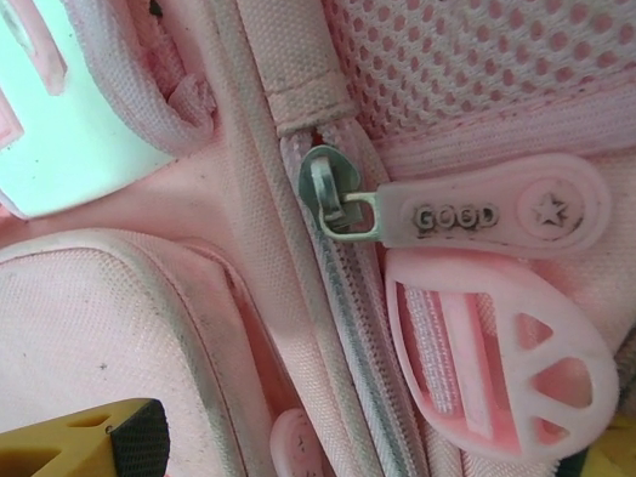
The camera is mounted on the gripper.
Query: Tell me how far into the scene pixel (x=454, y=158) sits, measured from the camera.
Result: about 3.5 inches
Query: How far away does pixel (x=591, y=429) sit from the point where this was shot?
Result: about 2.7 inches
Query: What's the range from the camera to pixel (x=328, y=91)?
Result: about 3.6 inches
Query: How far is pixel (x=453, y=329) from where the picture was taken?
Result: about 3.4 inches
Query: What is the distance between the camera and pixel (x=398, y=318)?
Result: about 3.6 inches
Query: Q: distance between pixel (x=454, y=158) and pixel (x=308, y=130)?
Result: about 1.1 inches
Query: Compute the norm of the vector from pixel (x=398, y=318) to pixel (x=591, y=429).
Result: about 1.5 inches
